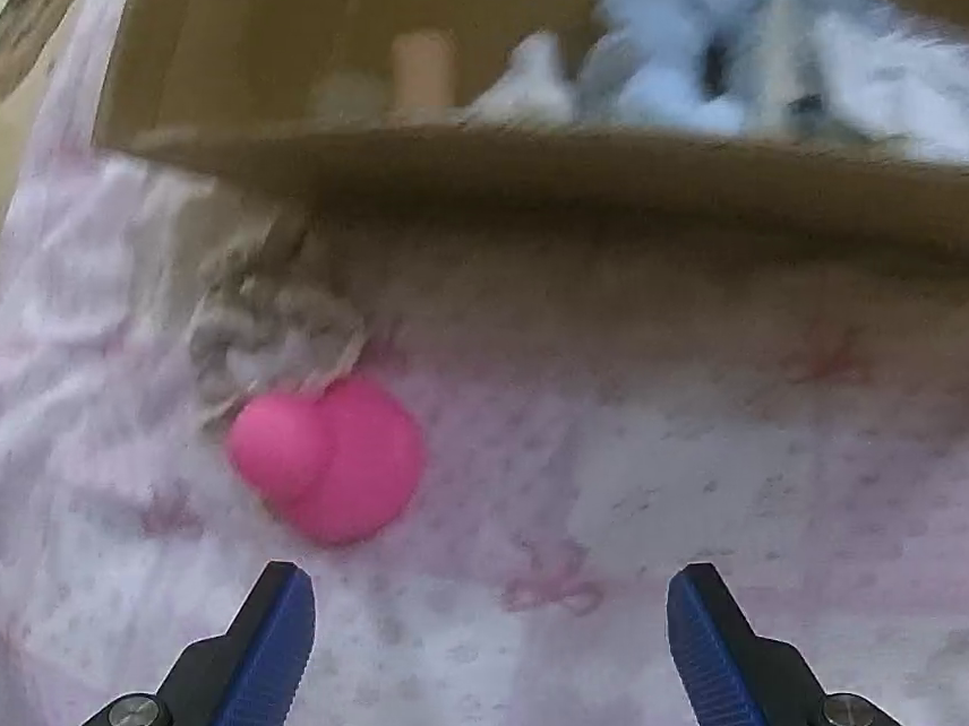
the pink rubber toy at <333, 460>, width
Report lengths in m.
0.046 m, roughly.
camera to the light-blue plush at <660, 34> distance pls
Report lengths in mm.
Maybe 167 mm.
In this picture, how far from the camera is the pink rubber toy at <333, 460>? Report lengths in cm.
Maybe 17.0 cm.
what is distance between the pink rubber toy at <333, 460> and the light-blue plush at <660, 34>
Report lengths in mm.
143 mm
